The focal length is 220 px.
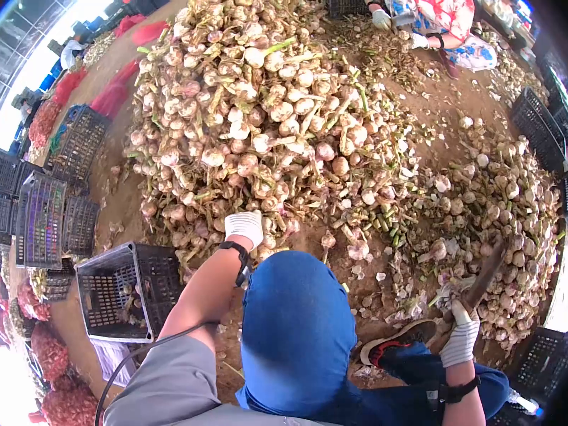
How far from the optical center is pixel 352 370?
0.510 m

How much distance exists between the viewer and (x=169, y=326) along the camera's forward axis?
23.5 centimetres

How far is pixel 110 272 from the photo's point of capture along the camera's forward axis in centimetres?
67.9

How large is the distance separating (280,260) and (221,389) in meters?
0.721

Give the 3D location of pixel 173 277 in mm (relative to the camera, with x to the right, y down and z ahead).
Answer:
(-367, 215, 639)

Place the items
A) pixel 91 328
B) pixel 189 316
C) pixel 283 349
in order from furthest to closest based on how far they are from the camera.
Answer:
pixel 91 328 > pixel 189 316 > pixel 283 349

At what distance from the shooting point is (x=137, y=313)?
62.4 centimetres

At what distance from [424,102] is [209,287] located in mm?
976

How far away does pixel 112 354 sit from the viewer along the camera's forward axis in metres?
0.451

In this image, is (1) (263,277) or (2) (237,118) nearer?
(1) (263,277)

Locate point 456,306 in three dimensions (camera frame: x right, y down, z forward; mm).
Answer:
(309, 158, 266)

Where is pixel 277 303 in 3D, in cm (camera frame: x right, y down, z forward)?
(-0.6, 9.7, 22.1)

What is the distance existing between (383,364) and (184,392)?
1.730 feet

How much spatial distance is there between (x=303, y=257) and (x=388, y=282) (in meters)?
0.461

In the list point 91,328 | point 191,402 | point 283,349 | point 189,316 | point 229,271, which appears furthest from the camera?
point 91,328

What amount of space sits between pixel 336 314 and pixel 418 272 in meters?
0.488

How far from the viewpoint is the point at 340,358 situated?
25.0 cm

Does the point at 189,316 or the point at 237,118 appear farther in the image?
the point at 237,118

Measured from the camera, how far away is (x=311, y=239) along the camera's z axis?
2.194 ft

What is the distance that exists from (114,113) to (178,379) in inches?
55.43

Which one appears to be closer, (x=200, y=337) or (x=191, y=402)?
(x=191, y=402)

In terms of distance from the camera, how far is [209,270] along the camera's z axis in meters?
0.338

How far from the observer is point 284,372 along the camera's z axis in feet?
0.721
